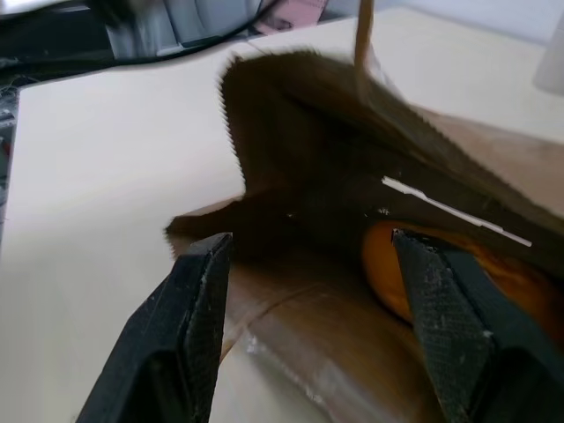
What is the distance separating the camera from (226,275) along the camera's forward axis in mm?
91

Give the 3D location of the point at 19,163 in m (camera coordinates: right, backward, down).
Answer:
(-0.273, -0.367, -0.050)

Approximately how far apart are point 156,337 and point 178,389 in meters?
0.011

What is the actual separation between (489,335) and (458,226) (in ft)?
0.417

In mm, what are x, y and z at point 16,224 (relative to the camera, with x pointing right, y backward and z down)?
(-223, -296, 12)

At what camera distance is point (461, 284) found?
0.068 meters

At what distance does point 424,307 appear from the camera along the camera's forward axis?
0.262 feet

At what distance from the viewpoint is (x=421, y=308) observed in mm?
82

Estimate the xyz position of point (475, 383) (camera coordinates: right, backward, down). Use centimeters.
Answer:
(3.6, -6.2, 3.1)

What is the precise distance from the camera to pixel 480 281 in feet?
0.228

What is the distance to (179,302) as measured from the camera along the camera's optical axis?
67 millimetres

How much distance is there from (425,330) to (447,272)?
1.7 centimetres

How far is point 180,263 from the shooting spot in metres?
0.078

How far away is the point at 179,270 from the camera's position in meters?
0.076

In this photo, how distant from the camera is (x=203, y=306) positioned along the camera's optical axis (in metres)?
0.069
